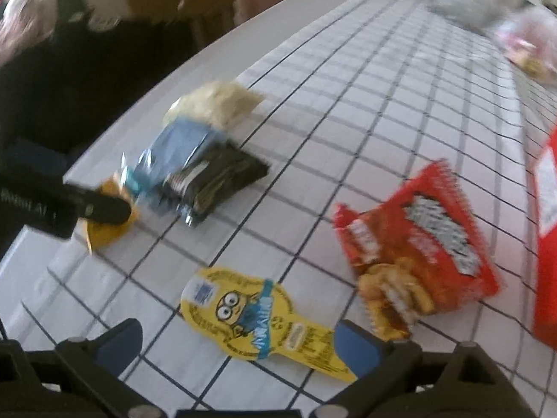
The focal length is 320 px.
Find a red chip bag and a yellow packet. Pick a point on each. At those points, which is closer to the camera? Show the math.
Red chip bag: pixel (417, 253), depth ≈ 16.0 cm
Yellow packet: pixel (249, 316), depth ≈ 18.7 cm
Comparison: 16.0 < 18.7
Closer: red chip bag
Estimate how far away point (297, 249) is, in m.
0.22
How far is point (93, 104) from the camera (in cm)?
54.6
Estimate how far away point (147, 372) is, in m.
0.18
